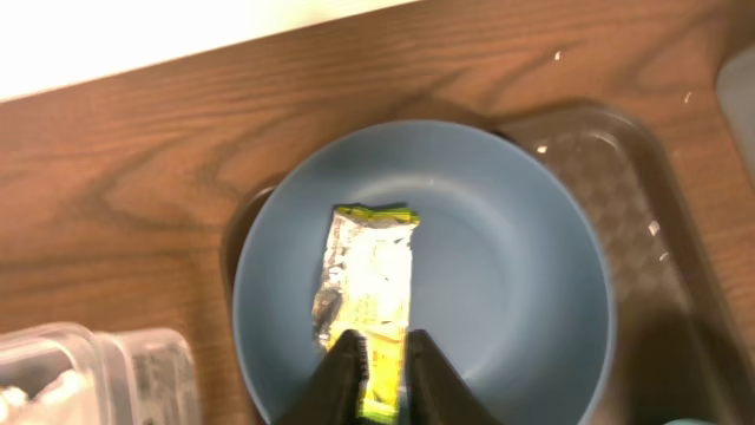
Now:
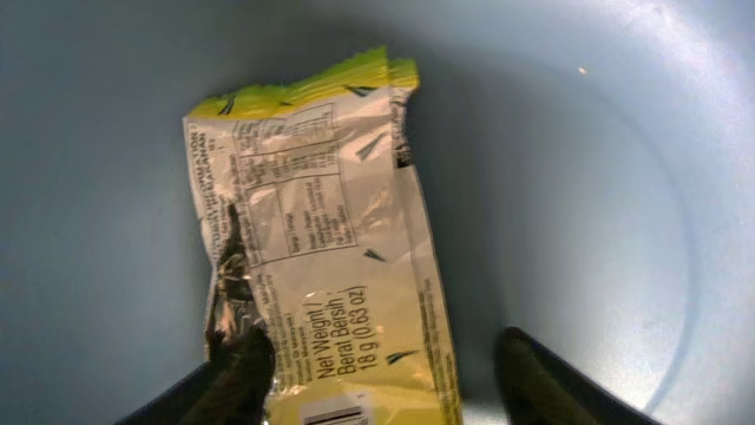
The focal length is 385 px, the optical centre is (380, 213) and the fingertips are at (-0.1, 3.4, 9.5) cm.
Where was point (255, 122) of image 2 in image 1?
[361, 220]
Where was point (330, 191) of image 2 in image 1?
[379, 251]
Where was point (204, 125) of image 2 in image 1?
[342, 216]
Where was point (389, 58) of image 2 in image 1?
[411, 212]
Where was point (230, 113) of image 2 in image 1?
[350, 214]
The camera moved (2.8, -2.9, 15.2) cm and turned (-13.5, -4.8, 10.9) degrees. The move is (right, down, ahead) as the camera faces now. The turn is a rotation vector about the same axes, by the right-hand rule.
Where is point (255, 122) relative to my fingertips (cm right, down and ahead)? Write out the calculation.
In image 1: (361, 220)
Lens distortion: small
Without the rotation = (361, 220) rotated by (13.5, 4.8, -10.9) degrees = (386, 129)
Disparity in x = 386 - 255 = 131 px
Pixels from centre = 386 - 380 = 6 px
Depth = (focal length * move right - pixels from centre * move ahead) / disparity = (385 * 2.8 - 6 * 15.2) / 131 = (1078 - 91.2) / 131 = 986.8 / 131 = 7.5 cm
Right of the camera = (x - centre x) * depth / focal length = (255 - 380) * 7.5 / 385 = -2.4 cm
Down from the camera = (y - centre y) * depth / focal length = (122 - 213) * 7.5 / 385 = -1.8 cm
Offset = (right, down, depth) - fingertips = (-2.4, -1.8, 7.5) - (-0.1, 3.4, 9.5) = (-2.3, -5.2, -2.0) cm
Is that point where the fingertips would close? no
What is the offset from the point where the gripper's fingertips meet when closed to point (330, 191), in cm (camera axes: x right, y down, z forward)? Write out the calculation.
In image 1: (379, 251)
Lens distortion: small
Without the rotation = (379, 251) rotated by (13.5, 4.8, -10.9) degrees = (410, 157)
Disparity in x = 410 - 330 = 80 px
Pixels from centre = 410 - 380 = 30 px
Depth = (focal length * move right - pixels from centre * move ahead) / disparity = (385 * 2.8 - 30 * 15.2) / 80 = (1078 - 456) / 80 = 622 / 80 = 7.8 cm
Right of the camera = (x - centre x) * depth / focal length = (330 - 380) * 7.8 / 385 = -1.0 cm
Down from the camera = (y - centre y) * depth / focal length = (191 - 213) * 7.8 / 385 = -0.4 cm
Offset = (right, down, depth) - fingertips = (-1.0, -0.4, 7.8) - (-0.1, 3.4, 9.5) = (-0.9, -3.8, -1.7) cm
Is that point where the fingertips would close? no
